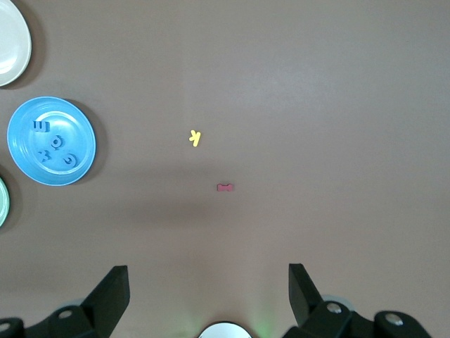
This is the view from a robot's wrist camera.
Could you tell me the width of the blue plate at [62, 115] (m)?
0.195

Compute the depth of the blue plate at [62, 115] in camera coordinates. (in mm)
607

